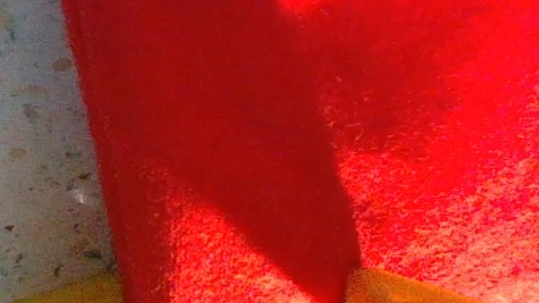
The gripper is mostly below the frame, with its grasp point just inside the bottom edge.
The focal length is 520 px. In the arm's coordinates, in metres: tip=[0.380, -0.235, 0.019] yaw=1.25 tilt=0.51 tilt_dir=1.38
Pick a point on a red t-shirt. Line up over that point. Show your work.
Red t-shirt: pixel (478, 53)
Going straight down, the gripper lands at: (246, 294)
Offset right in the picture ≈ 0.039 m
Offset up in the picture ≈ 0.042 m
Picture right, in the arm's axes = (cos(yaw), sin(yaw)) = (cos(1.25), sin(1.25)) = (0.315, 0.949)
Picture up, in the arm's axes = (-sin(yaw), cos(yaw)) = (-0.949, 0.315)
Move = offset right × picture right + offset up × picture up = 0.039 × (0.315, 0.949) + 0.042 × (-0.949, 0.315) = (-0.028, 0.050) m
Target = tip + move = (0.380, -0.235) + (-0.028, 0.050) = (0.352, -0.185) m
Length of the move = √((-0.028)² + 0.050²) = 0.057 m
Lined up to begin with (within 0.02 m)? 0.057 ≥ 0.02, so no
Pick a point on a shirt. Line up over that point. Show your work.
Shirt: pixel (410, 53)
Going straight down, the gripper lands at: (246, 294)
Offset right in the picture ≈ 0.026 m
Offset up in the picture ≈ 0.043 m
Picture right, in the arm's axes = (cos(yaw), sin(yaw)) = (cos(1.25), sin(1.25)) = (0.315, 0.949)
Picture up, in the arm's axes = (-sin(yaw), cos(yaw)) = (-0.949, 0.315)
Move = offset right × picture right + offset up × picture up = 0.026 × (0.315, 0.949) + 0.043 × (-0.949, 0.315) = (-0.033, 0.038) m
Target = tip + move = (0.380, -0.235) + (-0.033, 0.038) = (0.347, -0.197) m
Length of the move = √((-0.033)² + 0.038²) = 0.050 m
Lined up to begin with (within 0.02 m)? 0.050 ≥ 0.02, so no
